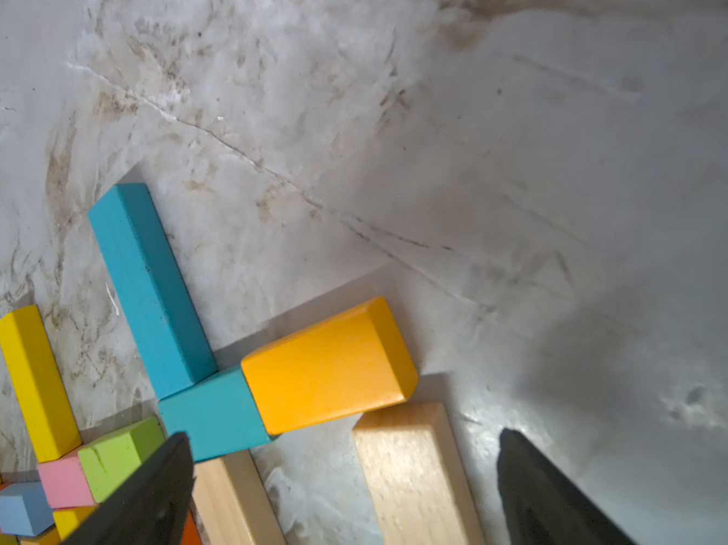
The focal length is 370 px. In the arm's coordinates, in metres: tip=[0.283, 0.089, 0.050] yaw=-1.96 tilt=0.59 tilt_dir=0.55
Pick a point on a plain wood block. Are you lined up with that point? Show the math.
Plain wood block: at (403, 436)
Where the gripper would land: (383, 409)
Gap right in the image ≈ 0.006 m
Gap up in the image ≈ -0.007 m
Image right, in the arm's axes = (cos(yaw), sin(yaw)) = (cos(-1.96), sin(-1.96)) = (-0.379, -0.925)
Image up, in the arm's axes = (-sin(yaw), cos(yaw)) = (0.925, -0.379)
Move = gap right · image right + gap up · image up = 0.006 · (-0.379, -0.925) + (-0.007) · (0.925, -0.379) = (-0.009, -0.003) m
New position = tip + move = (0.283, 0.089) + (-0.009, -0.003) = (0.274, 0.086) m
Distance to move = √((-0.009)² + (-0.003)²) = 0.009 m
Lined up (within 0.02 m)? 0.009 < 0.02, so yes
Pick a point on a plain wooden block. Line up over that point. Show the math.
Plain wooden block: at (229, 495)
Where the gripper would land: (383, 409)
Gap right in the image ≈ -0.070 m
Gap up in the image ≈ -0.057 m
Image right, in the arm's axes = (cos(yaw), sin(yaw)) = (cos(-1.96), sin(-1.96)) = (-0.379, -0.925)
Image up, in the arm's axes = (-sin(yaw), cos(yaw)) = (0.925, -0.379)
Move = gap right · image right + gap up · image up = -0.070 · (-0.379, -0.925) + (-0.057) · (0.925, -0.379) = (-0.026, 0.086) m
New position = tip + move = (0.283, 0.089) + (-0.026, 0.086) = (0.257, 0.175) m
Distance to move = √((-0.026)² + 0.086²) = 0.090 m
Lined up to begin with (within 0.02 m)? 0.090 ≥ 0.02, so no
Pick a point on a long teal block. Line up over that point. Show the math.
Long teal block: at (175, 352)
Where the gripper would land: (383, 409)
Gap right in the image ≈ -0.096 m
Gap up in the image ≈ -0.001 m
Image right, in the arm's axes = (cos(yaw), sin(yaw)) = (cos(-1.96), sin(-1.96)) = (-0.379, -0.925)
Image up, in the arm's axes = (-sin(yaw), cos(yaw)) = (0.925, -0.379)
Move = gap right · image right + gap up · image up = -0.096 · (-0.379, -0.925) + (-0.001) · (0.925, -0.379) = (0.035, 0.089) m
New position = tip + move = (0.283, 0.089) + (0.035, 0.089) = (0.318, 0.178) m
Distance to move = √(0.035² + 0.089²) = 0.096 m
Lined up to begin with (within 0.02 m)? 0.096 ≥ 0.02, so no
